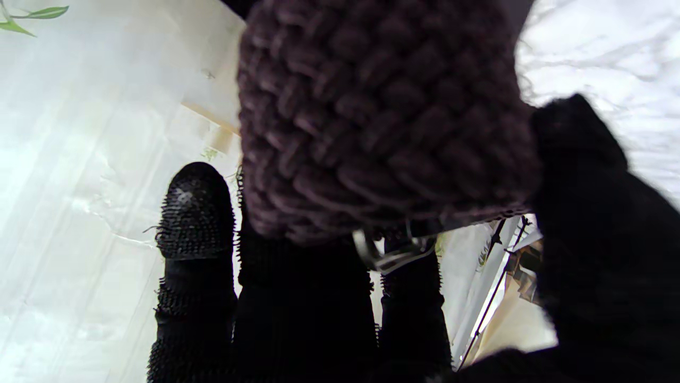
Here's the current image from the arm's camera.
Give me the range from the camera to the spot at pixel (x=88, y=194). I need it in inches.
approx. 14.9 inches
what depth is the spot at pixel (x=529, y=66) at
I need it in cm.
approx. 32.3 centimeters
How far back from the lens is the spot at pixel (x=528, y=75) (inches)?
approx. 13.2 inches
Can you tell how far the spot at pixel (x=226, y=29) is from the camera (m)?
approx. 0.466 meters
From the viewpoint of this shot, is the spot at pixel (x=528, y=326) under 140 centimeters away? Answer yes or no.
no
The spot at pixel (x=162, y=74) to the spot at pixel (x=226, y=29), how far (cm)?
approx. 13.0 centimeters
